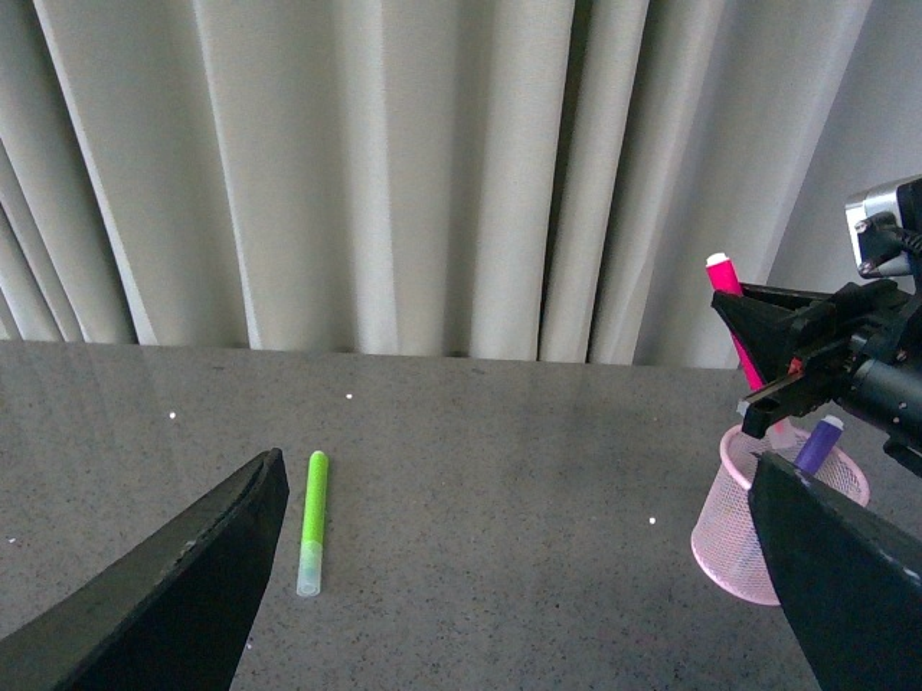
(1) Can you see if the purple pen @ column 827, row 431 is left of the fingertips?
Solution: No
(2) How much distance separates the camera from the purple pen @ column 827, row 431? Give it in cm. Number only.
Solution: 38.6
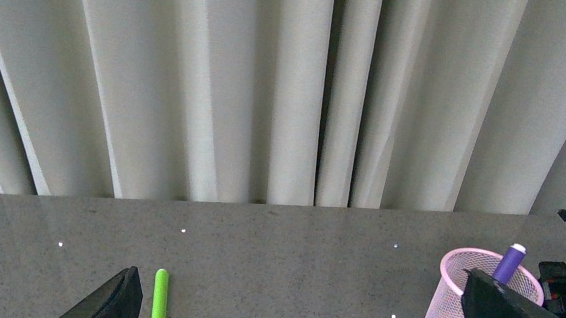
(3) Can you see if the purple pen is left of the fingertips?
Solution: No
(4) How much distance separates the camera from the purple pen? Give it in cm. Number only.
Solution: 38.5
